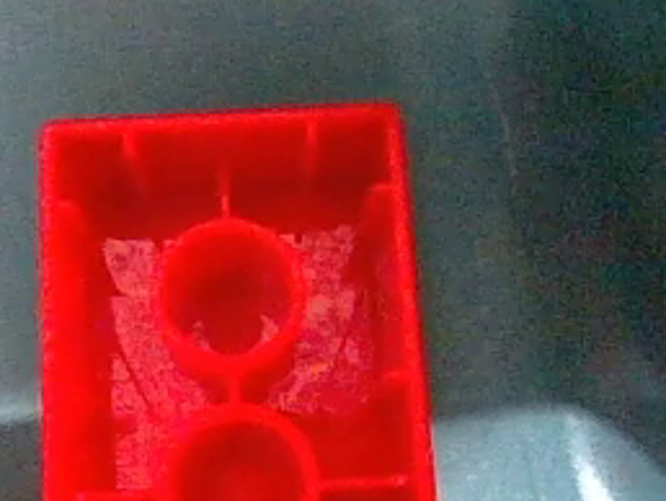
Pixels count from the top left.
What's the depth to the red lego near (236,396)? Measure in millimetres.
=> 84 millimetres.
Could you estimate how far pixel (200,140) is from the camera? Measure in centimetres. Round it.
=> 9 centimetres.
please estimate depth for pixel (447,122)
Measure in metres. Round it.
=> 0.11 metres.
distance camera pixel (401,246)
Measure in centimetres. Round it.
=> 9 centimetres.
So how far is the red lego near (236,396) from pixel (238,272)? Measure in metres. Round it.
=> 0.01 metres.
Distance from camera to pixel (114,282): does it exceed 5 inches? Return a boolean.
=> False
